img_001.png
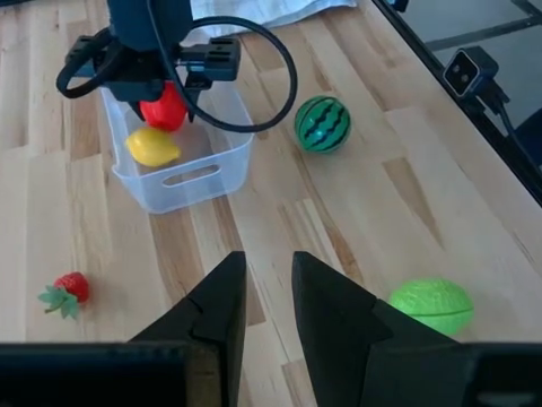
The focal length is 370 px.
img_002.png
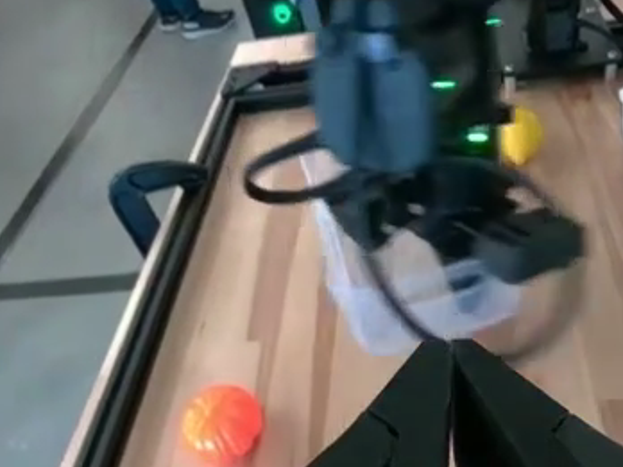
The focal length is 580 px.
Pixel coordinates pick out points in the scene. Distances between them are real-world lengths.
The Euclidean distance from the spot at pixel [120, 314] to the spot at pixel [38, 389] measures 29 centimetres.
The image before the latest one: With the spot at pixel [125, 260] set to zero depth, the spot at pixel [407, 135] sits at 9 centimetres.
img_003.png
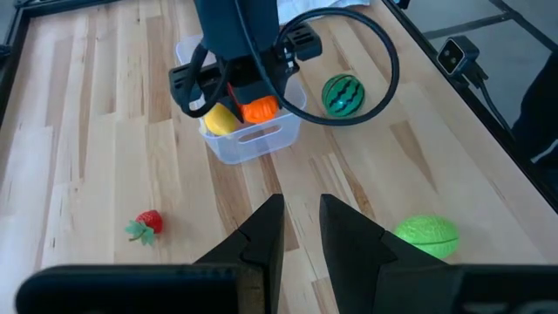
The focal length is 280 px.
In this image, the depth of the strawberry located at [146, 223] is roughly 33 centimetres.
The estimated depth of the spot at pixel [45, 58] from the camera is 54 centimetres.
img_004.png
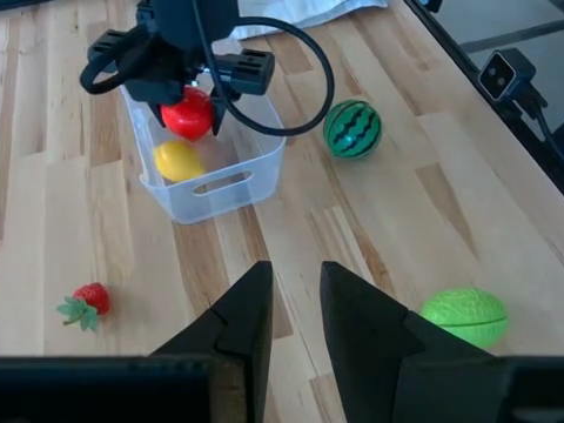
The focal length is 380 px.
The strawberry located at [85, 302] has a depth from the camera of 33 centimetres.
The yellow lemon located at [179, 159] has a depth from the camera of 38 centimetres.
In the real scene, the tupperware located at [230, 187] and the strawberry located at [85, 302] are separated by 17 centimetres, point to point.
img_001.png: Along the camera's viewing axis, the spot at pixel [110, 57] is 32 centimetres out.
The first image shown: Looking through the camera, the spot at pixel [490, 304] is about 35 centimetres away.
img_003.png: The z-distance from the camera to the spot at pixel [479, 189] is 37 centimetres.
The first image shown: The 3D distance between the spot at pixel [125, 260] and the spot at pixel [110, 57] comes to 20 centimetres.
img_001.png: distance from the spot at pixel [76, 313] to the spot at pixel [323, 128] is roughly 31 centimetres
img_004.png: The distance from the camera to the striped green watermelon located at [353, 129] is 40 centimetres.
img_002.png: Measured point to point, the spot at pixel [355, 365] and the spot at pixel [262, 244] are 17 centimetres apart.
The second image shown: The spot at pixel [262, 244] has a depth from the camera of 53 centimetres.
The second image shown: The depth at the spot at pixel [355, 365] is 41 centimetres.
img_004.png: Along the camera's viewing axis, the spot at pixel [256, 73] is 33 centimetres out.
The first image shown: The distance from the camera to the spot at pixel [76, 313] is 34 centimetres.
